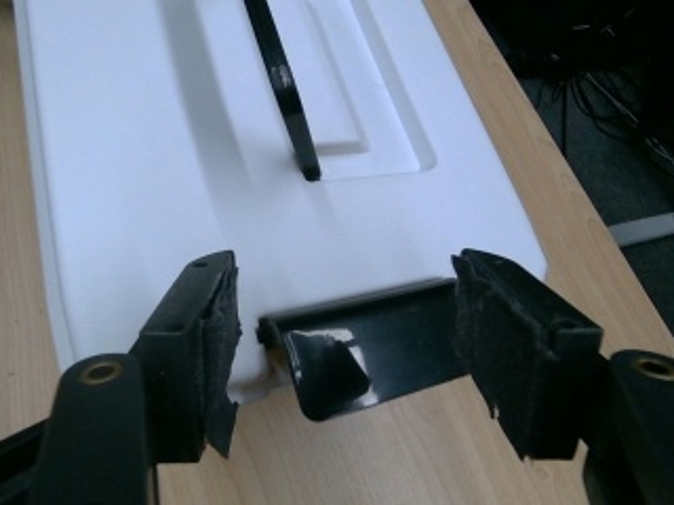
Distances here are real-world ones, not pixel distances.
[INFO] Distance (point (251, 459), point (384, 200)): 16.5 centimeters
[INFO] camera proximity point (635, 333) vs point (557, 384): point (557, 384)
[INFO] farther from viewpoint point (510, 142) vs point (656, 270): point (656, 270)
[INFO] point (251, 459)/point (384, 200) farther from lens: point (251, 459)
[INFO] distance camera to point (22, 310): 24.4 centimeters
[INFO] point (22, 310) to point (557, 384) dist: 27.2 centimeters
